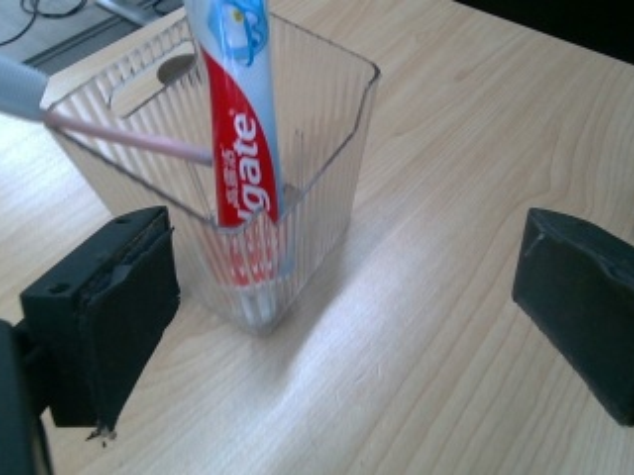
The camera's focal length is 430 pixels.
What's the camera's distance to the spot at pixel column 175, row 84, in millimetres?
198 mm.
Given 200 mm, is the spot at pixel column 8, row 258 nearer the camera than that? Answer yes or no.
No.
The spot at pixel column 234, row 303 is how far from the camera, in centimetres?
20.3 cm.
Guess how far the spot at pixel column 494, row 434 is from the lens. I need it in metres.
0.202 m.
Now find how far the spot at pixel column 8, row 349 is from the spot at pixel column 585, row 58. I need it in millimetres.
458 mm.
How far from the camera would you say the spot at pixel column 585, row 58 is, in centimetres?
37.7 cm.
